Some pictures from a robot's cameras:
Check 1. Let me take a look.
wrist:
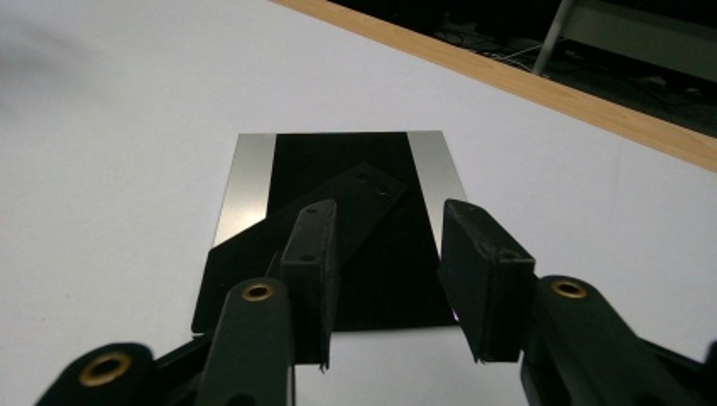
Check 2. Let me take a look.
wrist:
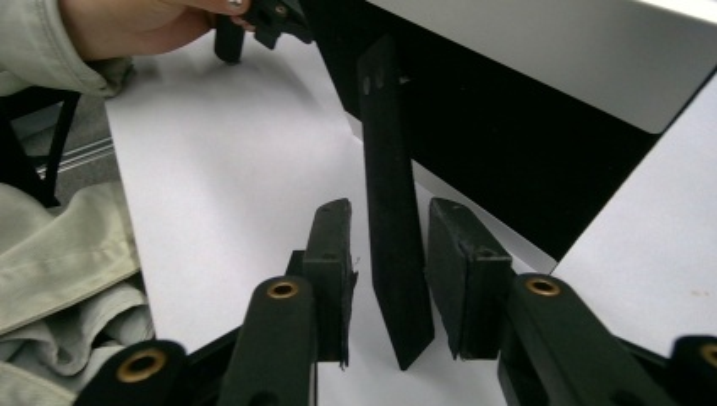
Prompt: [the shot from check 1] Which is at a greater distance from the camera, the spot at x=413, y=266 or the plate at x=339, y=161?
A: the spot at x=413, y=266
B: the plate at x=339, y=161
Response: B

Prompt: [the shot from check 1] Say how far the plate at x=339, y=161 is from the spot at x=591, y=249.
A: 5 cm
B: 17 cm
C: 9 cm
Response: B

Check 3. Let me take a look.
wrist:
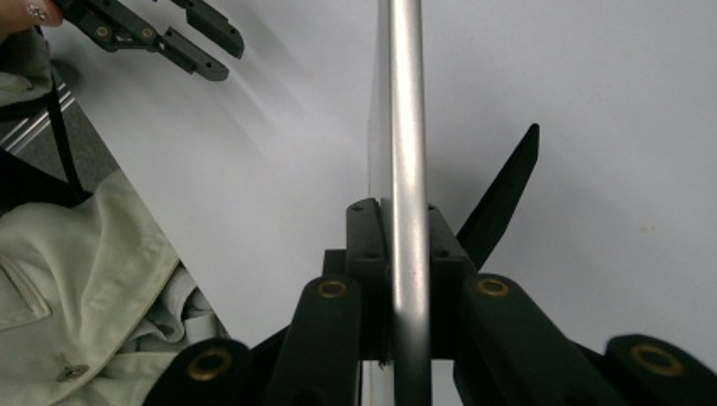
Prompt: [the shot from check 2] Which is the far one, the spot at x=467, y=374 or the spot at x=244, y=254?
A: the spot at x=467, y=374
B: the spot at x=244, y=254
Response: B

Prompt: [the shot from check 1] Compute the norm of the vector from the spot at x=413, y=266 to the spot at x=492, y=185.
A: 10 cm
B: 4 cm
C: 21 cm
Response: A

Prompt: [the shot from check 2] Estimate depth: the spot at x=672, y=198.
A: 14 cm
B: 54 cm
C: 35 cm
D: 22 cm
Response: D

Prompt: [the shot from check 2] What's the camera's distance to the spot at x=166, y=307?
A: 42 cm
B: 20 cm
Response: B

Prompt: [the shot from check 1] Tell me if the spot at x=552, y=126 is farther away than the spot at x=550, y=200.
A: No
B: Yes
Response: B

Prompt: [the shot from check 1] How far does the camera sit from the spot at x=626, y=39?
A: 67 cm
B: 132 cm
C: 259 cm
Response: B

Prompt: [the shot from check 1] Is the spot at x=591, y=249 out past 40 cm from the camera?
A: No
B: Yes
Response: A

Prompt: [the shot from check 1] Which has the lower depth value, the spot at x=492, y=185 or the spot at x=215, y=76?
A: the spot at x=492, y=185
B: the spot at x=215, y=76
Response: A

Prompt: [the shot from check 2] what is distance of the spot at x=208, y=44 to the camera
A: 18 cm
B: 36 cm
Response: B

